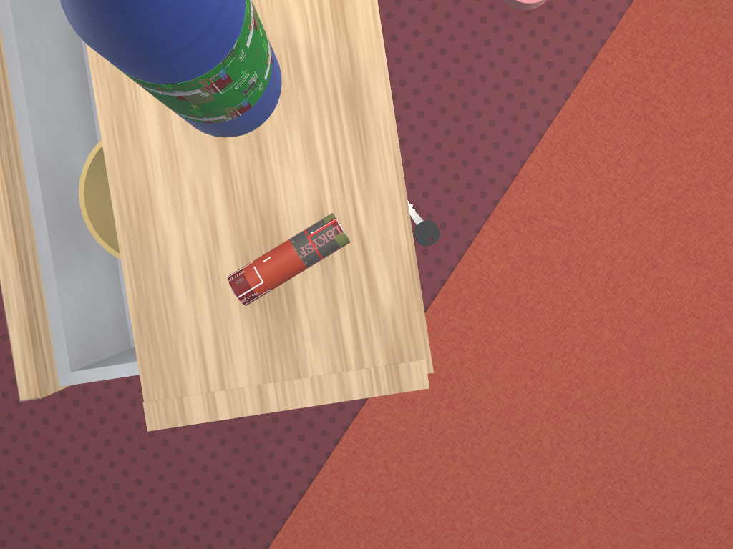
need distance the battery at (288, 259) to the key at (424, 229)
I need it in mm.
362 mm

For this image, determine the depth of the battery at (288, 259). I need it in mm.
358 mm

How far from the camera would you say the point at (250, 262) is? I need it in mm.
365 mm

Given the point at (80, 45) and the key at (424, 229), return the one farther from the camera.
the key at (424, 229)

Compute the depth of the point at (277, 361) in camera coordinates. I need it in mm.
378 mm

